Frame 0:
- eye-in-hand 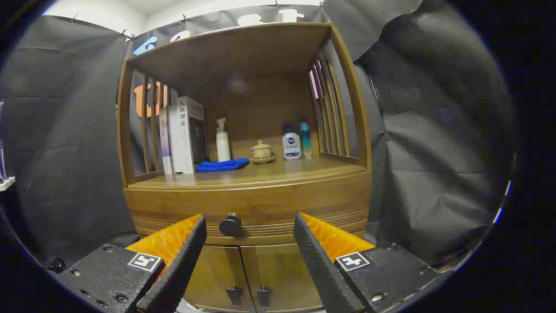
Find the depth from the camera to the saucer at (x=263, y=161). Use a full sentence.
In camera coordinates, the saucer at (x=263, y=161) has a depth of 58.2 cm.

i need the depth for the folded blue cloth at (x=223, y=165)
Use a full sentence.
In this image, the depth of the folded blue cloth at (x=223, y=165) is roughly 50.6 cm.

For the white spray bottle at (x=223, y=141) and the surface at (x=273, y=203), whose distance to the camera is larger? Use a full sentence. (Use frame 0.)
Between the surface at (x=273, y=203) and the white spray bottle at (x=223, y=141), the one that lies farther from the camera is the white spray bottle at (x=223, y=141).

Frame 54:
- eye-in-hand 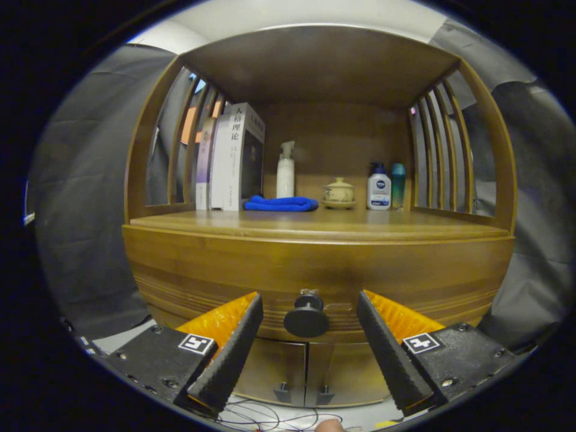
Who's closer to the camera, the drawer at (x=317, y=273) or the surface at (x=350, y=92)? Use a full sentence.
Between the drawer at (x=317, y=273) and the surface at (x=350, y=92), the lens is nearest to the drawer at (x=317, y=273).

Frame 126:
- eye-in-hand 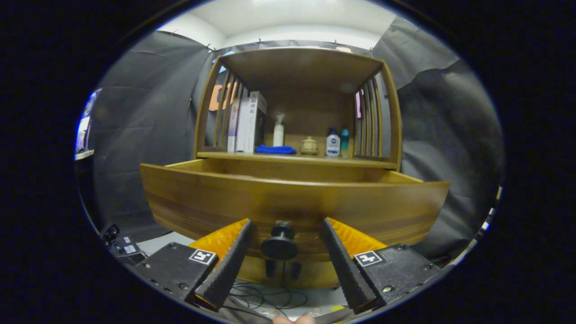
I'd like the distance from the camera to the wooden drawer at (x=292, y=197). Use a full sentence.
The z-distance from the camera to the wooden drawer at (x=292, y=197) is 14.3 cm.

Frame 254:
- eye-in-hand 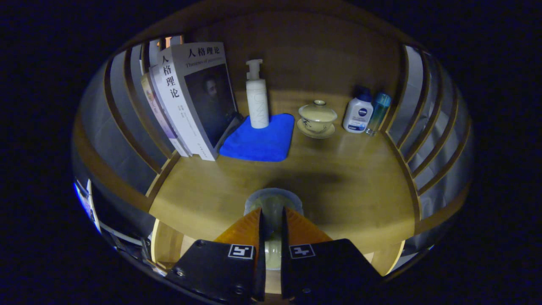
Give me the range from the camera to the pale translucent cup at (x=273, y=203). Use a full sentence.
The distance from the camera to the pale translucent cup at (x=273, y=203) is 14.4 cm.

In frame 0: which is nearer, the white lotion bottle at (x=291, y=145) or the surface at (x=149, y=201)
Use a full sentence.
Measured from the camera, the closer of the white lotion bottle at (x=291, y=145) and the surface at (x=149, y=201) is the surface at (x=149, y=201).

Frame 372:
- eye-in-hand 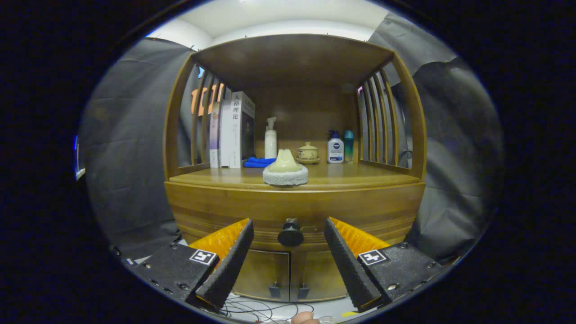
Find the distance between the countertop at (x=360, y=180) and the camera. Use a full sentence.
From the viewpoint of this photo, the countertop at (x=360, y=180) is 23.3 cm away.

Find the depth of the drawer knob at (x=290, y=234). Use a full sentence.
Looking through the camera, the drawer knob at (x=290, y=234) is about 16.8 cm away.

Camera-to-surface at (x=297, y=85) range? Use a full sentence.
Measured from the camera, the surface at (x=297, y=85) is 51.1 cm away.

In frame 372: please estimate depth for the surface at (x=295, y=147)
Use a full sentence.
From where the picture was taken, the surface at (x=295, y=147) is about 55.8 cm away.

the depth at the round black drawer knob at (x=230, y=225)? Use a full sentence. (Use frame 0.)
The z-distance from the camera to the round black drawer knob at (x=230, y=225) is 26.4 cm.

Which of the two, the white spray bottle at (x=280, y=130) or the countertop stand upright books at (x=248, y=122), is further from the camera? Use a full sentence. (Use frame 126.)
Between the white spray bottle at (x=280, y=130) and the countertop stand upright books at (x=248, y=122), the more distant from the lens is the white spray bottle.

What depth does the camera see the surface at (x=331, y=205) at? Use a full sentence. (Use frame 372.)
Seen from the camera, the surface at (x=331, y=205) lies at a depth of 20.4 cm.

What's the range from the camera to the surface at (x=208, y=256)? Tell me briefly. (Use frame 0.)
The surface at (x=208, y=256) is at a depth of 30.5 cm.

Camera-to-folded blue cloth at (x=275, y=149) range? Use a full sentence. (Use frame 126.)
Relative to the camera, the folded blue cloth at (x=275, y=149) sits at a depth of 52.2 cm.

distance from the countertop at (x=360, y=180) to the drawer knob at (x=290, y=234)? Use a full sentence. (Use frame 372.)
Measured in 3D, the distance from the countertop at (x=360, y=180) to the drawer knob at (x=290, y=234) is 15.6 cm.

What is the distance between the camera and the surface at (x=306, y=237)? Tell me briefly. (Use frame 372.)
The surface at (x=306, y=237) sits 21.1 cm from the camera.

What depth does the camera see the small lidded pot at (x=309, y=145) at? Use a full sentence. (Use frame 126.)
The range from the camera to the small lidded pot at (x=309, y=145) is 57.6 cm.

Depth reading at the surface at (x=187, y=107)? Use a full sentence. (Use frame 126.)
The camera is separated from the surface at (x=187, y=107) by 96.5 cm.

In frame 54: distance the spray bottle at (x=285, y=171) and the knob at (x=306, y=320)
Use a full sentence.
Measured in 3D, the distance from the spray bottle at (x=285, y=171) to the knob at (x=306, y=320) is 40.8 cm.

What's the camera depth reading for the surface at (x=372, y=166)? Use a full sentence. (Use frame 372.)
In camera coordinates, the surface at (x=372, y=166) has a depth of 41.2 cm.

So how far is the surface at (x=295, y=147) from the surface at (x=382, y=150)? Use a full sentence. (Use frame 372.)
A string stretched from the surface at (x=295, y=147) to the surface at (x=382, y=150) would measure 32.2 cm.

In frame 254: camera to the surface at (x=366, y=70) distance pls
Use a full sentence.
From the lens, the surface at (x=366, y=70) is about 19.1 cm away.

